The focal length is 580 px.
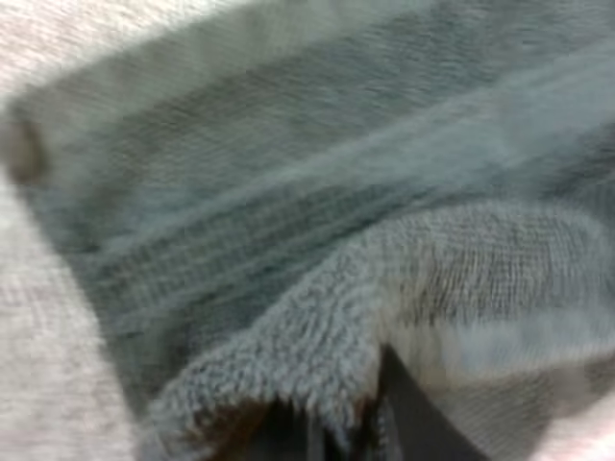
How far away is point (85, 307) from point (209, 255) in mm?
25

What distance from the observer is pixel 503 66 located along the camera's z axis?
13.9cm

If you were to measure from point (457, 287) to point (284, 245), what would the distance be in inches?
1.52

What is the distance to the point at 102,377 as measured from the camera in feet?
0.368

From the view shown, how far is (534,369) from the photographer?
0.132m

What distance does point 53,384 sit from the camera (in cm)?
11.1

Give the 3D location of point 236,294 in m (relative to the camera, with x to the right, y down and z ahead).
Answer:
(-0.017, 0.011, 0.117)

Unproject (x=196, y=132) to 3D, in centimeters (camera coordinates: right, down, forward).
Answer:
(-2.5, -2.2, 11.7)

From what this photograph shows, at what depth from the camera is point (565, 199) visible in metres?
0.141

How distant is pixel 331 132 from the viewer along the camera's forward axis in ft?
0.412

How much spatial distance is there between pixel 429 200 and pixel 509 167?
0.022 m

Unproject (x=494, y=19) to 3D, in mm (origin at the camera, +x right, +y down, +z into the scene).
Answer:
(48, -61, 164)

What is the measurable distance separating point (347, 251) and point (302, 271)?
0.010 metres

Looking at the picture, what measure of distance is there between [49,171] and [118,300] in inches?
1.06

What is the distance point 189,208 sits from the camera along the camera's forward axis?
11.6 centimetres

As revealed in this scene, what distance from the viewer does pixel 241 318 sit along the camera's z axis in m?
0.116

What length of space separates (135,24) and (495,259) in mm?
106

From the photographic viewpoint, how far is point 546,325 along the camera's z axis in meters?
0.134
